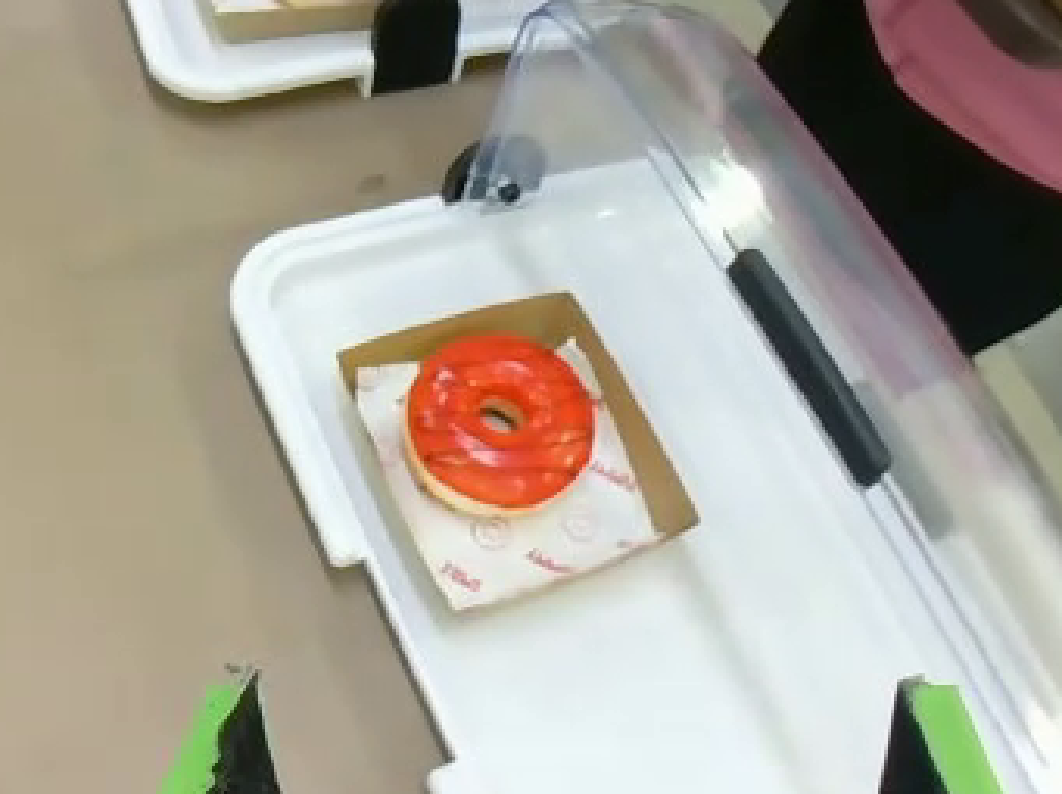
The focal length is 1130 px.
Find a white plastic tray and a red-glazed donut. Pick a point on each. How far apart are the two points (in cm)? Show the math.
White plastic tray: pixel (661, 730), depth ≈ 49.2 cm
Red-glazed donut: pixel (502, 418), depth ≈ 53.0 cm
Gap in the image plane ≈ 15.8 cm
Depth gap = 53.0 − 49.2 = 3.8 cm
Total distance = √(gap in the image plane² + depth gap²) = √(15.8² + 3.8²) = 16.3 cm
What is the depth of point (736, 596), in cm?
53.6
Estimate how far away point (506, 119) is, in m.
0.535
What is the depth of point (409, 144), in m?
0.645
